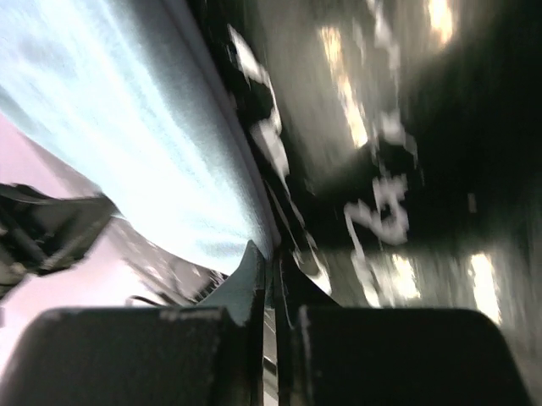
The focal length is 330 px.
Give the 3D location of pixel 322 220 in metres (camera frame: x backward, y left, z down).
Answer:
(-0.118, -0.017, 0.005)

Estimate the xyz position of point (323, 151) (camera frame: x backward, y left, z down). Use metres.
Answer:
(-0.096, -0.014, -0.016)

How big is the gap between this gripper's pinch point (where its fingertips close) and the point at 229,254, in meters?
0.026

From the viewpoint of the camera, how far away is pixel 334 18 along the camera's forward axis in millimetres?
69

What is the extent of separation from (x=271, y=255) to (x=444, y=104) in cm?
8.1

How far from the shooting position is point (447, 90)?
0.063 m

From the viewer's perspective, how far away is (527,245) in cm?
7.1

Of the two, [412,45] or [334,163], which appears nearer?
[412,45]

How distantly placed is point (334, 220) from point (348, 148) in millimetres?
31

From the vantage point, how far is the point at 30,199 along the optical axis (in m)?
0.311

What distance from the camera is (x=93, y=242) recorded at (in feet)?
1.107

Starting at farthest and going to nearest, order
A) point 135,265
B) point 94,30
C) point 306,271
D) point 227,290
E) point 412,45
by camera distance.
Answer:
1. point 135,265
2. point 306,271
3. point 94,30
4. point 227,290
5. point 412,45

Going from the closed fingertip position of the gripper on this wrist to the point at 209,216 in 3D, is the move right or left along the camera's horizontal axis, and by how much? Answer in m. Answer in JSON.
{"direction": "left", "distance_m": 0.029}

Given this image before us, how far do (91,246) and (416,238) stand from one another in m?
0.337

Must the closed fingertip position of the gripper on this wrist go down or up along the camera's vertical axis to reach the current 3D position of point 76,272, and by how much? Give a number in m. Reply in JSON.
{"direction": "down", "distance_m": 0.129}

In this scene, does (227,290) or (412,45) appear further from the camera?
(227,290)

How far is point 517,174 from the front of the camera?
2.51 inches

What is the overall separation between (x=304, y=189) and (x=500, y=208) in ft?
0.192

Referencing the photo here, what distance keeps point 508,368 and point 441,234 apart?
0.197ft

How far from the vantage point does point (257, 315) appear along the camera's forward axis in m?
0.075

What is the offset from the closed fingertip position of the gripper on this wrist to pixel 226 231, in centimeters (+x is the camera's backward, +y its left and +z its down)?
(-0.4, 2.0, -0.8)

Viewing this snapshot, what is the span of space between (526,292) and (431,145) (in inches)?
1.72

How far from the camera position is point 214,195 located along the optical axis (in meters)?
0.135

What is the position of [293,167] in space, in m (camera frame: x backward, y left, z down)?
(-0.111, -0.006, -0.013)

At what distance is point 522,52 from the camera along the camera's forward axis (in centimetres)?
5.2

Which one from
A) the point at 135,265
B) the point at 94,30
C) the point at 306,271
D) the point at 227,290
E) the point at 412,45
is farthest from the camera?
the point at 135,265

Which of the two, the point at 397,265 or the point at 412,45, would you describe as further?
the point at 397,265
